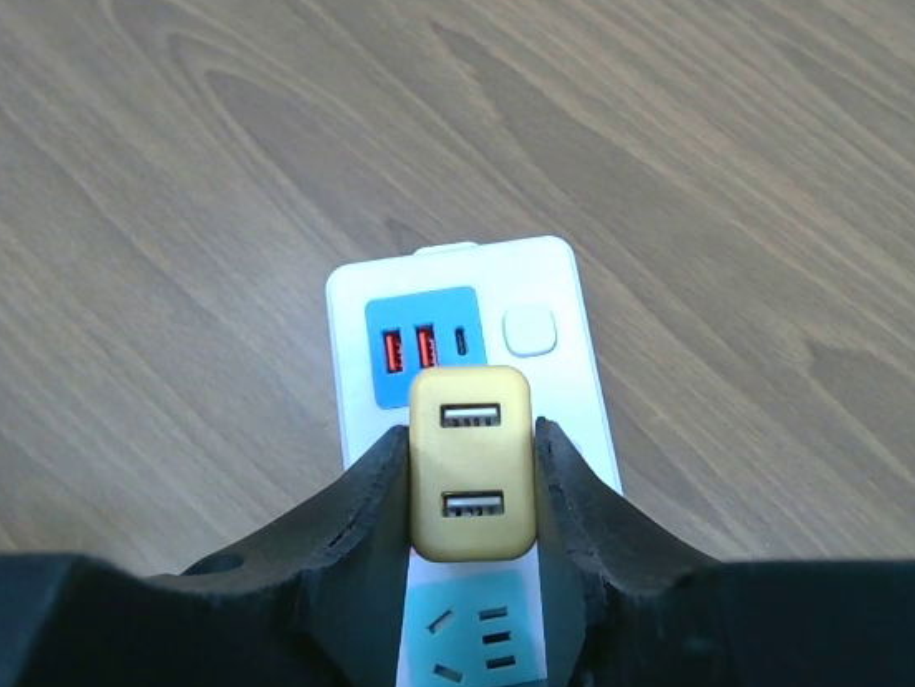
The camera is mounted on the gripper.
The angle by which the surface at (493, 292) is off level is 0°.
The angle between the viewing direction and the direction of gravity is 15°.
